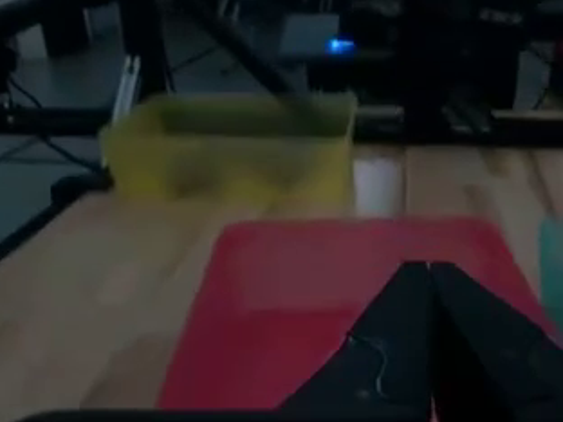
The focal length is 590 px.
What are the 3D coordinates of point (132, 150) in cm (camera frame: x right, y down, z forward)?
(-14.6, -6.1, 61.5)

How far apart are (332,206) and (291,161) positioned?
6.1 centimetres

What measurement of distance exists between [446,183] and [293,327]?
0.291 meters

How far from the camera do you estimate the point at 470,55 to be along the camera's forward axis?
0.971 m

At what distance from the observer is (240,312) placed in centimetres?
42.4

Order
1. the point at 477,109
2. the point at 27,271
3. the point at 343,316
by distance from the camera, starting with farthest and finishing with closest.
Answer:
the point at 477,109 > the point at 27,271 > the point at 343,316

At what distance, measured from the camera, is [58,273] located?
0.499 meters

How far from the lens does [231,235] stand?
1.336 ft

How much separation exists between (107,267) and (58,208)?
0.153 m

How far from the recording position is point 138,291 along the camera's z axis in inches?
18.31

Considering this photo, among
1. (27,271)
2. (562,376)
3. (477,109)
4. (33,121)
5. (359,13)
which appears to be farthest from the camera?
(33,121)

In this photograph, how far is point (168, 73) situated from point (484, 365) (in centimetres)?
77.0

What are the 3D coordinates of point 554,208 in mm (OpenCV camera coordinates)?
(270, -2, 547)

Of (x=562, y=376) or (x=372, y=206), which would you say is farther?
(x=372, y=206)

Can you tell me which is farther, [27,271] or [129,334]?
[27,271]

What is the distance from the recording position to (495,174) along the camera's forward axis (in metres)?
0.630

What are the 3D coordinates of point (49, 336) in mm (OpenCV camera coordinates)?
(-152, 83, 422)

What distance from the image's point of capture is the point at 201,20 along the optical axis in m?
0.733

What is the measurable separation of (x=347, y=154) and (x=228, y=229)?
21.4 centimetres

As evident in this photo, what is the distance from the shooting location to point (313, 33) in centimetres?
117.2

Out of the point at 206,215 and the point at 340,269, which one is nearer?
the point at 340,269

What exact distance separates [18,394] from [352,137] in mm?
495

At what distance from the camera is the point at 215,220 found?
56.8 centimetres
